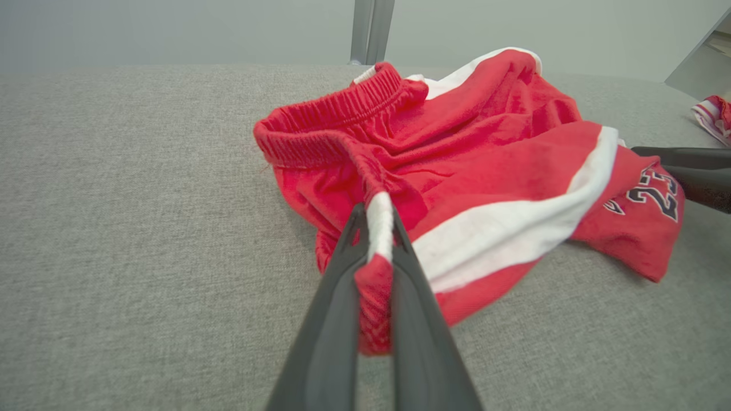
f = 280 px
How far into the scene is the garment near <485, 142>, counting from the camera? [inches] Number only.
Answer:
7
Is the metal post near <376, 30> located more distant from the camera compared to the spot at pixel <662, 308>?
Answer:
Yep
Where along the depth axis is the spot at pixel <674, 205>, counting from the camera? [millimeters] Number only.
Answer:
155
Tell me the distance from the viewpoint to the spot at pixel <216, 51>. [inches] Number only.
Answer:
20
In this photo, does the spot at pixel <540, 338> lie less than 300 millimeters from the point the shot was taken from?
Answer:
Yep
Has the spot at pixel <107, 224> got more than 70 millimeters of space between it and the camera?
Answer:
Yep
